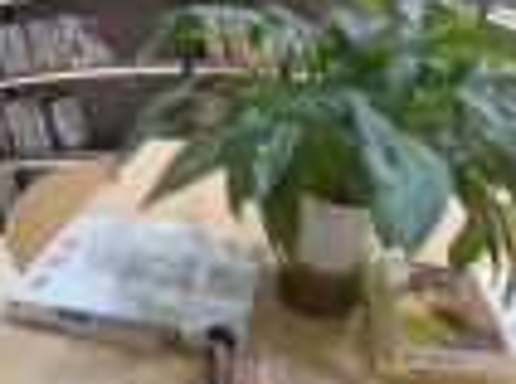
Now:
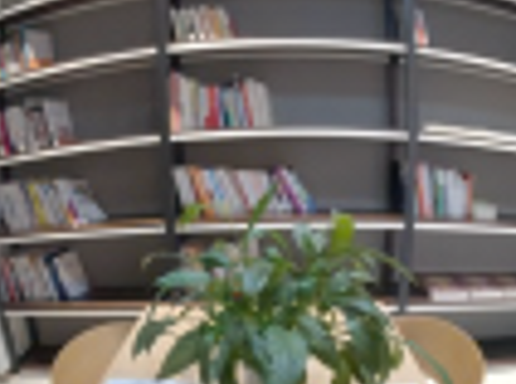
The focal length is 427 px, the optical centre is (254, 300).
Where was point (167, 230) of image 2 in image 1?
[185, 71]
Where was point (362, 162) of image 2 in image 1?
hidden
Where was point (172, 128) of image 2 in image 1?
out of view
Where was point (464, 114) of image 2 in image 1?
out of view
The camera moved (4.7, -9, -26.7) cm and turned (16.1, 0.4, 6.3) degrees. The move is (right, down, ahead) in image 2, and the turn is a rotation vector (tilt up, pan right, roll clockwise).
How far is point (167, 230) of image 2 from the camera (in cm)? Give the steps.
Same point in image 1: (185, 71)
Lens distortion: too large to triangulate
Depth by eye ≈ 184.9 cm
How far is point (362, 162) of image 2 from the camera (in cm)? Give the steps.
Same point in image 1: hidden, so can't triangulate
Depth by eye ≈ 199.6 cm
